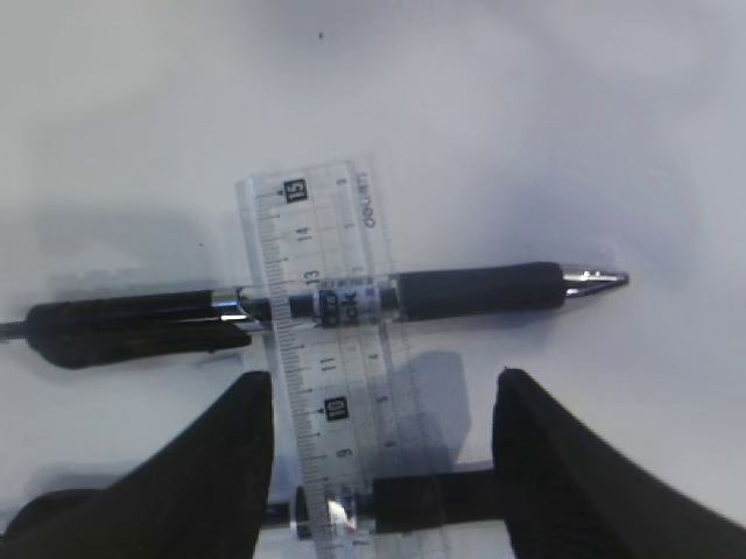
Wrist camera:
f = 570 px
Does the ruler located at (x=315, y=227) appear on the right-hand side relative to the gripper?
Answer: No
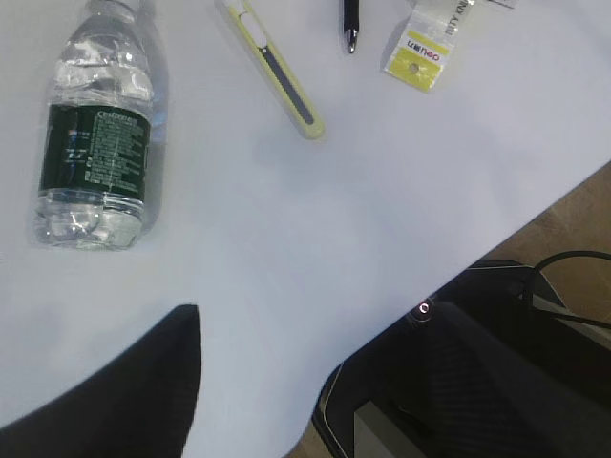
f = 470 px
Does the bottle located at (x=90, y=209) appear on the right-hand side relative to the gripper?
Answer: No
